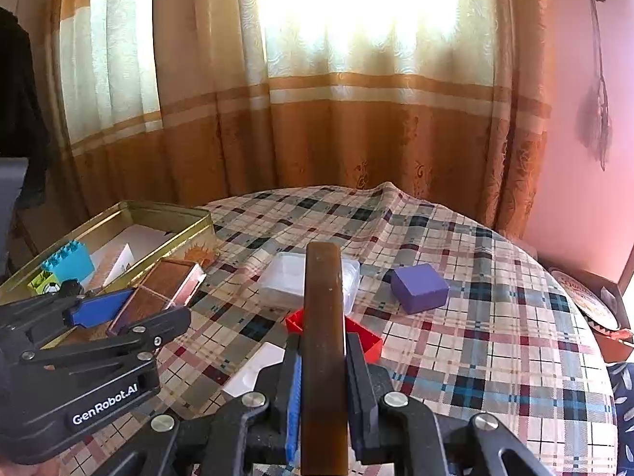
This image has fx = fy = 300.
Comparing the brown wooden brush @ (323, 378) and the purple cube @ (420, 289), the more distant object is the purple cube.
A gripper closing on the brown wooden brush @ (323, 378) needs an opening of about 1.5 cm.
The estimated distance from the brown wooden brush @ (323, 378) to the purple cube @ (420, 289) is 15.2 cm.
